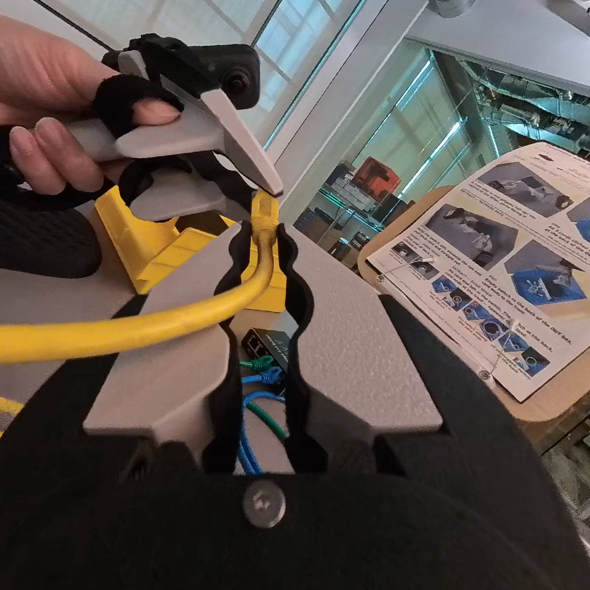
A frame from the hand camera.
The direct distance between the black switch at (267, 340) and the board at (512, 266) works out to 0.376 metres.
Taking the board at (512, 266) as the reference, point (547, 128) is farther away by 3.317 metres.
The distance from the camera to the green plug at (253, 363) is 0.387 metres.
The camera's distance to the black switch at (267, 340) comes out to 0.427 metres.
